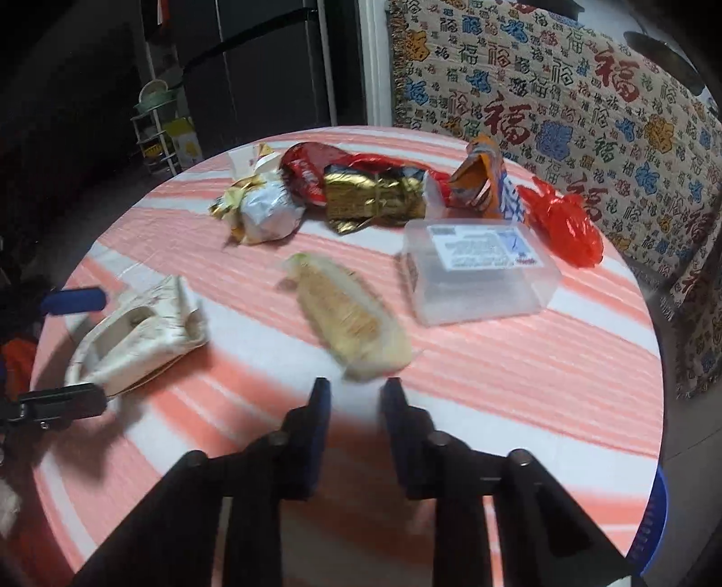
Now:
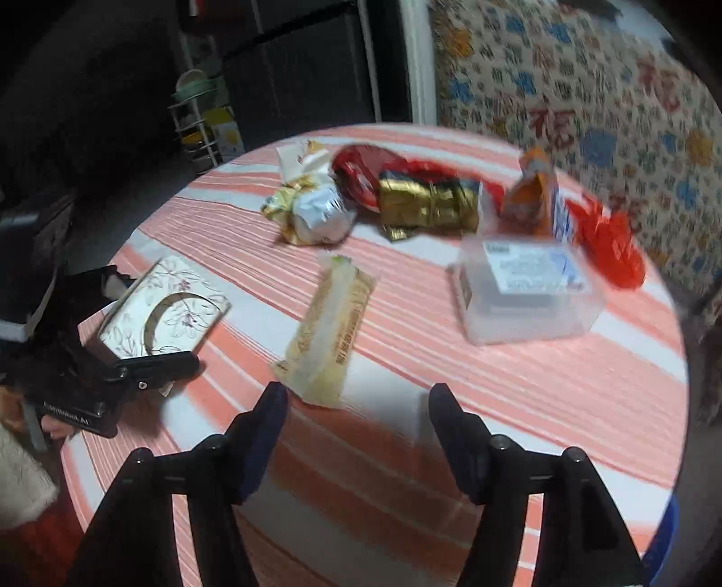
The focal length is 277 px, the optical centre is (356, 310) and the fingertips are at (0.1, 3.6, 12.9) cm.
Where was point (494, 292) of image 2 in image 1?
[440, 271]
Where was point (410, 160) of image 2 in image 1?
[355, 154]
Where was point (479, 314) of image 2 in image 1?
[427, 296]
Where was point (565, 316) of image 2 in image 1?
[518, 293]
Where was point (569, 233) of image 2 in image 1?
[520, 214]
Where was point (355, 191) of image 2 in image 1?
[301, 187]
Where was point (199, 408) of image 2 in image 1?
[174, 428]
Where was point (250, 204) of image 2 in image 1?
[204, 209]
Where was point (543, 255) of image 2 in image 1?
[491, 234]
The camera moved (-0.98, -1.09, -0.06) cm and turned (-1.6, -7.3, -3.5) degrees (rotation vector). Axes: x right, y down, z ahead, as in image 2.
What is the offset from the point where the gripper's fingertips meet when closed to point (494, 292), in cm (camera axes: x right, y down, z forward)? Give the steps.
In image 1: (440, 271)
Lens distortion: small
Without the rotation = (440, 271) rotated by (1.6, 7.3, 3.5) degrees = (483, 268)
Parallax in y = 268 − 292 = -24 px
Pixels from centre = 268 − 310 = -42 px
Depth = (focal length × move down − pixels from centre × move ahead) ÷ parallax = (277 × (-1.09) − (-42) × (-0.06)) ÷ (-24) = (-301.93 − 2.52) ÷ (-24) = -304.45 ÷ (-24) = 12.7 cm
Right of the camera ≈ 6.9 cm
Down from the camera ≈ -0.9 cm
From the fingertips = (right, down, depth) − fingertips = (6.9, -0.9, 12.7) − (0.1, 3.6, 12.9) = (6.8, -4.5, -0.2) cm
If I closed now, would that point be between the fingertips? no
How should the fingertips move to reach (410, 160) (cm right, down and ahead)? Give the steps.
In image 1: (355, 154)
Lens distortion: large, but it mostly cancels out here
Without the rotation = (355, 154) rotated by (1.6, 7.3, 3.5) degrees = (401, 143)
Parallax in y = 143 − 160 = -17 px
Pixels from centre = 143 − 310 = -167 px
Depth = (focal length × move down − pixels from centre × move ahead) ÷ parallax = (277 × (-1.09) − (-167) × (-0.06)) ÷ (-17) = (-301.93 − 10.02) ÷ (-17) = -311.95 ÷ (-17) = 18.3 cm
Right of the camera ≈ 4.0 cm
Down from the camera ≈ -11.2 cm
From the fingertips = (right, down, depth) − fingertips = (4.0, -11.2, 18.3) − (0.1, 3.6, 12.9) = (3.9, -14.8, 5.4) cm
If I closed now, would that point be between the fingertips? no
